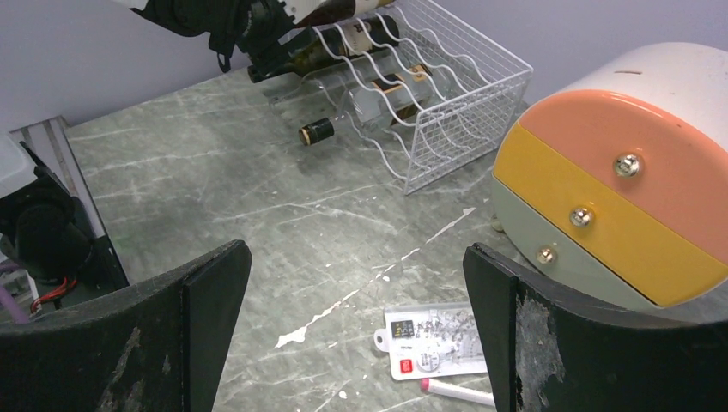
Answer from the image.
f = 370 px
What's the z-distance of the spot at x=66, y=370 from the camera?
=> Approx. 6.1 cm.
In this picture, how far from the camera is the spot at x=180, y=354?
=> Approx. 9.6 cm.
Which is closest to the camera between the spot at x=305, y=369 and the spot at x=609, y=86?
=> The spot at x=609, y=86.
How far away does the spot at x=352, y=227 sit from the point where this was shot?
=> Approx. 51.1 cm.
